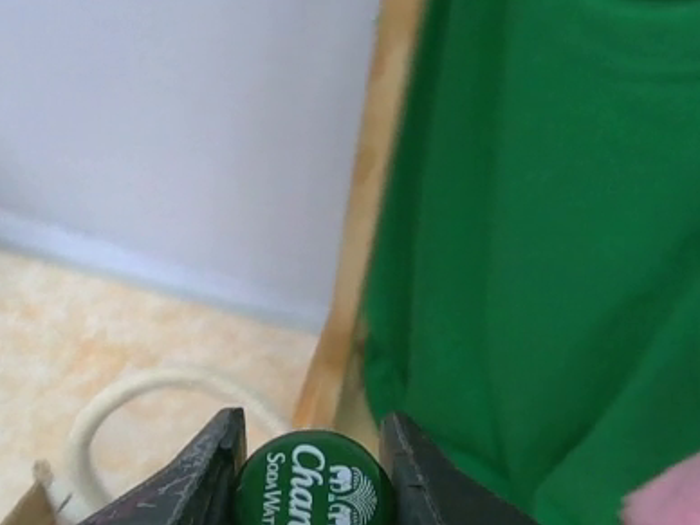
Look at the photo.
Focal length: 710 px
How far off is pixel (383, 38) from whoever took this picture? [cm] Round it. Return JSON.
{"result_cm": 33}

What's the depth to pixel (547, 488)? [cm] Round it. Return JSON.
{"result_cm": 40}

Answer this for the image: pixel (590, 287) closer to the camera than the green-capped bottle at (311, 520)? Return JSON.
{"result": false}

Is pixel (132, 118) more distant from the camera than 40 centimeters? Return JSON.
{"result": true}

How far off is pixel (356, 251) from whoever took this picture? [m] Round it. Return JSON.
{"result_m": 0.40}

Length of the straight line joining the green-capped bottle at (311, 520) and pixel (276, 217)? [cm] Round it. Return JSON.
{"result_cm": 54}

